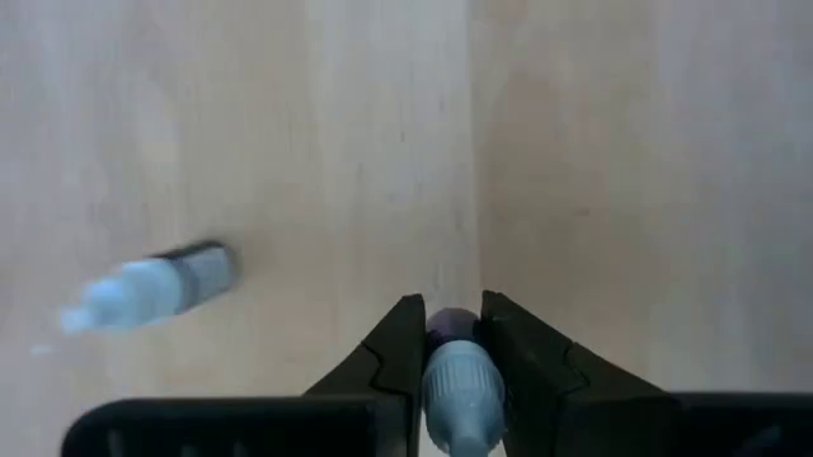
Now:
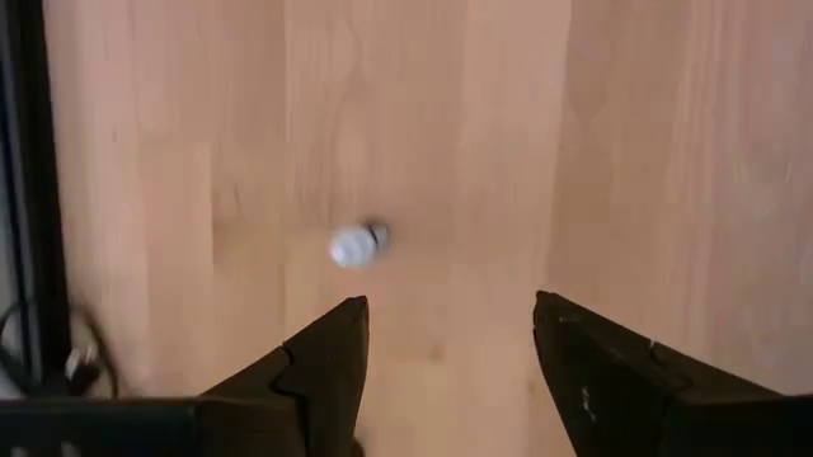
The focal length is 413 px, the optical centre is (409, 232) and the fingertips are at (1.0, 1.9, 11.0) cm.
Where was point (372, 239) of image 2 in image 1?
[182, 277]
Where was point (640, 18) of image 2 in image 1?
out of view
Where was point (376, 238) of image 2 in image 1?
[192, 274]
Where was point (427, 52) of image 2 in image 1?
out of view
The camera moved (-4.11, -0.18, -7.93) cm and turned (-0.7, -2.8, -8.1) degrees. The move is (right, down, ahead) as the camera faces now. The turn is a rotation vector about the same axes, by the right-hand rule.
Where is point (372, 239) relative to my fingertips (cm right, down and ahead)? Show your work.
In image 1: (182, 277)
Lens distortion: small
With the camera's turn undone = (182, 277) rotated by (0.7, 2.8, 8.1) degrees = (204, 241)
Shift in x = 204 - 372 = -168 px
Pixels from centre = 204 - 409 = -205 px
Depth = (focal length · move right - pixels from centre · move ahead) / shift = (413 · (-4.11) - (-205) · (-7.93)) / (-168) = (-1697.43 - 1625.65) / (-168) = -3323.08 / (-168) = 19.8 cm
Right of the camera = (x - centre x) · depth / focal length = (372 - 409) · 19.8 / 413 = -1.8 cm
Down from the camera = (y - centre y) · depth / focal length = (239 - 232) · 19.8 / 413 = 0.3 cm
Offset = (right, down, depth) - fingertips = (-1.8, 0.3, 19.8) - (1.0, 1.9, 11.0) = (-2.8, -1.6, 8.8) cm
Between the fingers? no
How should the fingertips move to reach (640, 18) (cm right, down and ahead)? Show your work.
In image 1: out of view, so can't triangulate
Depth ≈ 17.4 cm
Right of the camera ≈ 9.9 cm
Down from the camera ≈ -9.2 cm
Offset = (right, down, depth) - fingertips = (9.9, -9.2, 17.4) - (1.0, 1.9, 11.0) = (8.9, -11.1, 6.4) cm
Between the fingers? no
